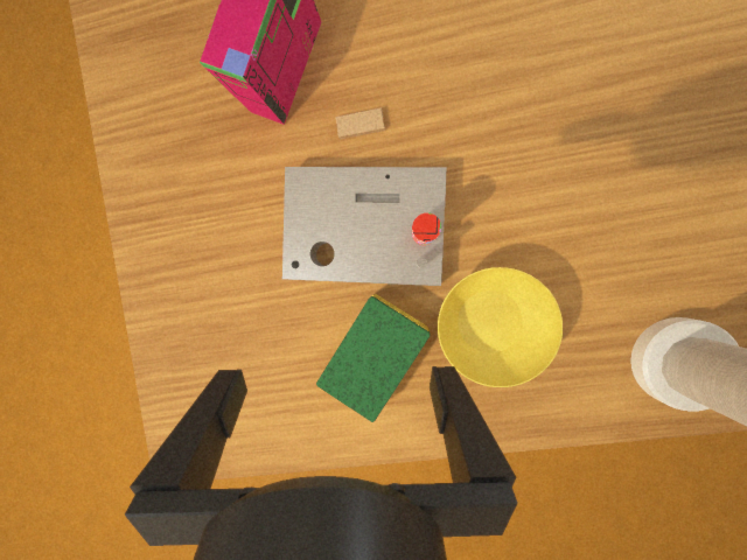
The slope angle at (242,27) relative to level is 0 degrees.
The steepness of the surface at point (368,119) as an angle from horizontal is 0 degrees.
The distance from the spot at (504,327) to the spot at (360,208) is 199 millimetres.
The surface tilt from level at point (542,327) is 53 degrees.
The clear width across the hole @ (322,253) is 27 millimetres.
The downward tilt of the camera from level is 83 degrees.
